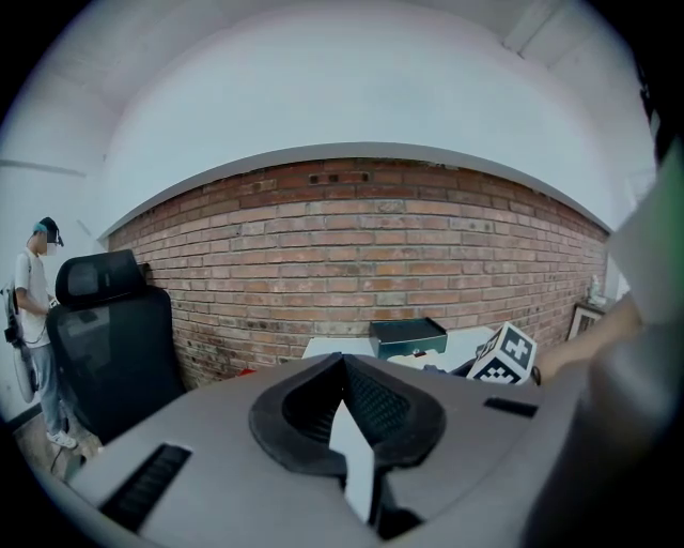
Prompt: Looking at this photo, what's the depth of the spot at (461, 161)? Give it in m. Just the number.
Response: 0.441

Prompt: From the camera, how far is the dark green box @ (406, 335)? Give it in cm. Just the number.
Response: 49.9

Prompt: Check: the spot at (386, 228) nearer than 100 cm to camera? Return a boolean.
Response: True

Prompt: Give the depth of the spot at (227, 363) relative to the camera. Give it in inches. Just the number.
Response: 28.0

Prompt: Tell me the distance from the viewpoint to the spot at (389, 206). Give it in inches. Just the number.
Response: 22.3

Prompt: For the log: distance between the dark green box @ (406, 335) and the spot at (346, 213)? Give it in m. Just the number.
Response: 0.482

